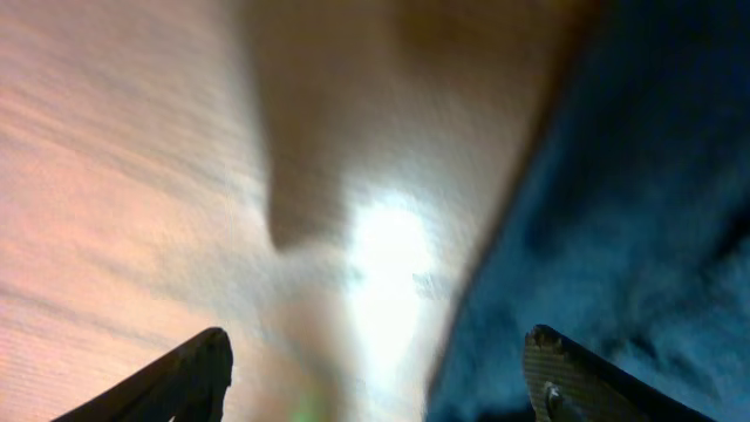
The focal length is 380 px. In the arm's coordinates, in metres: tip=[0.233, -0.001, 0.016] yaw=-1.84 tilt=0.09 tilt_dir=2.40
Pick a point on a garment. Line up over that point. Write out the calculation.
Garment: at (615, 265)
Going straight down, the gripper lands at: (379, 267)
Offset right in the picture ≈ 0.071 m
Offset up in the picture ≈ 0.005 m
Picture right, in the arm's axes = (cos(yaw), sin(yaw)) = (cos(-1.84), sin(-1.84)) = (-0.266, -0.964)
Picture up, in the arm's axes = (-sin(yaw), cos(yaw)) = (0.964, -0.266)
Move = offset right × picture right + offset up × picture up = 0.071 × (-0.266, -0.964) + 0.005 × (0.964, -0.266) = (-0.014, -0.070) m
New position = tip + move = (0.233, -0.001) + (-0.014, -0.070) = (0.219, -0.071) m
Length of the move = √((-0.014)² + (-0.070)²) = 0.071 m
Lined up before moving (within 0.02 m)? 0.071 ≥ 0.02, so no
